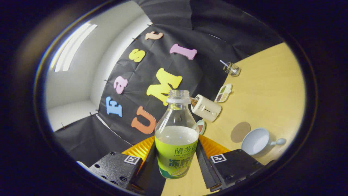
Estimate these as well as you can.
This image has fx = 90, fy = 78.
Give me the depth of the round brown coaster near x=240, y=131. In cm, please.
26

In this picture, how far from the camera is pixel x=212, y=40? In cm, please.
70

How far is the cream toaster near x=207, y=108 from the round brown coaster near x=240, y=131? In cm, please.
26

